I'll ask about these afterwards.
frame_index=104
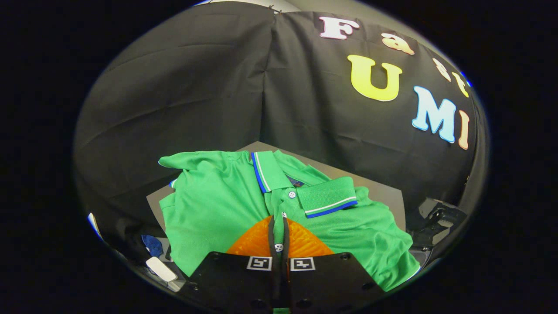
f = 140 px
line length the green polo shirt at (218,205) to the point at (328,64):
0.869 meters
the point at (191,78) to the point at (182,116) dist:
0.205 meters
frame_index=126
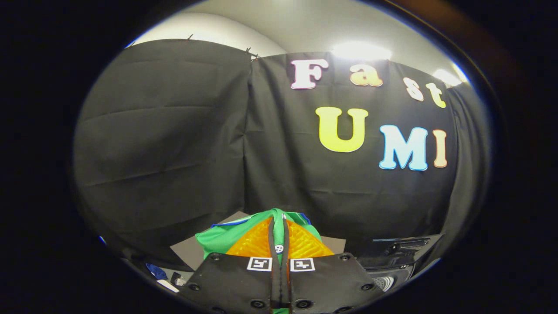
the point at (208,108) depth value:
0.689 meters
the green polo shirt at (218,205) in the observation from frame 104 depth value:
0.169 meters
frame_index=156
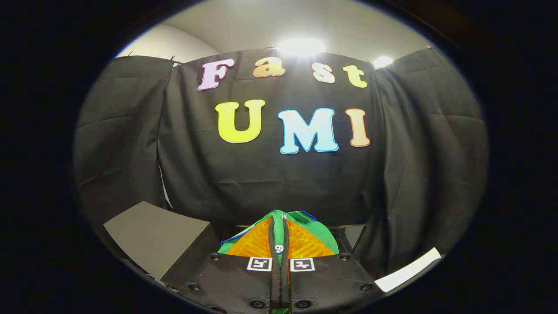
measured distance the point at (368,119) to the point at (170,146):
1.414 meters
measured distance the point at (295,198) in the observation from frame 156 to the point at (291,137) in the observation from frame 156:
0.434 meters
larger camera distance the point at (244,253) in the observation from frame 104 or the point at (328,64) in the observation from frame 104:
the point at (328,64) in the observation from frame 104
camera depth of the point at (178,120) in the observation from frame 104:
0.483 meters
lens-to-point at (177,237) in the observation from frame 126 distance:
0.570 meters
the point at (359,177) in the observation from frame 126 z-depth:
0.777 meters
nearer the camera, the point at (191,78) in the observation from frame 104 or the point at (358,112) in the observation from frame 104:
the point at (191,78) in the observation from frame 104
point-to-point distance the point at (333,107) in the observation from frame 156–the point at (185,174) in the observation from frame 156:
1.130 meters
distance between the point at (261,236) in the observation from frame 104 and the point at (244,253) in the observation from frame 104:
0.026 meters
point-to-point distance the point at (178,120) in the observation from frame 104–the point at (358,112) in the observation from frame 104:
0.893 meters
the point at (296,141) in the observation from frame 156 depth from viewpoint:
0.848 meters
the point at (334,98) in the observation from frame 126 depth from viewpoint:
0.798 meters
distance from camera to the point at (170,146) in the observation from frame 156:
0.769 meters
